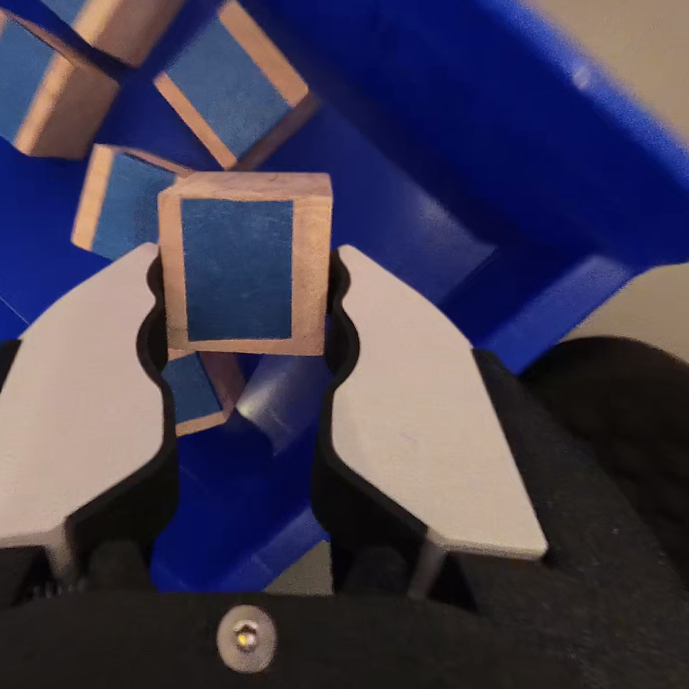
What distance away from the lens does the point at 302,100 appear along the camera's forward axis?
160 millimetres

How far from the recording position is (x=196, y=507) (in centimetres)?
23.5

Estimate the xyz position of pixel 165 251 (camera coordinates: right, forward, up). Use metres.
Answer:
(-0.042, 0.111, 0.022)

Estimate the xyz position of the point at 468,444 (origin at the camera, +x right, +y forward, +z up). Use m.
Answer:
(0.017, 0.082, -0.014)

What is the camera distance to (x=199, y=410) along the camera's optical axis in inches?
7.60

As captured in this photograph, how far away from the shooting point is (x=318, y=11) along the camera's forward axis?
0.153 metres

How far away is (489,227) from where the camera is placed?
0.207 metres

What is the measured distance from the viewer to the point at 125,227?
171 millimetres

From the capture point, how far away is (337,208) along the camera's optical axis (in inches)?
8.10

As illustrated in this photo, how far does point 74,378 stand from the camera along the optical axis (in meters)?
0.079

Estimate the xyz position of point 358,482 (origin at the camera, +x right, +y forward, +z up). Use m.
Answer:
(0.001, 0.073, -0.018)

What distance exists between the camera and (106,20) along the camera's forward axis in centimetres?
15.0

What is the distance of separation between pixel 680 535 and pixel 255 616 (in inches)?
8.60
